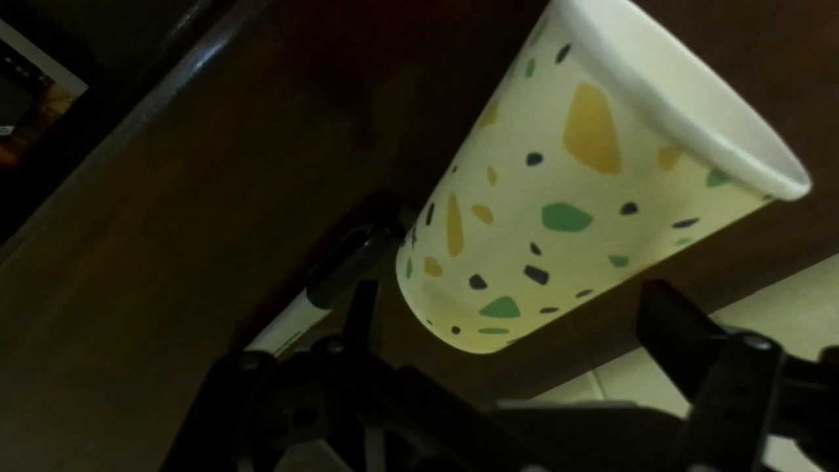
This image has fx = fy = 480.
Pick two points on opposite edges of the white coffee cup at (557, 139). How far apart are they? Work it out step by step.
Actual size ≈ 7.0 cm
Opposite edges: (516, 58), (628, 279)
Size in the image = sqrt((628 - 516)^2 + (279 - 58)^2) = 248 px
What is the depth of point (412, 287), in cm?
17.4
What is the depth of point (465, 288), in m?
0.155
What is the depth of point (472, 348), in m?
0.176
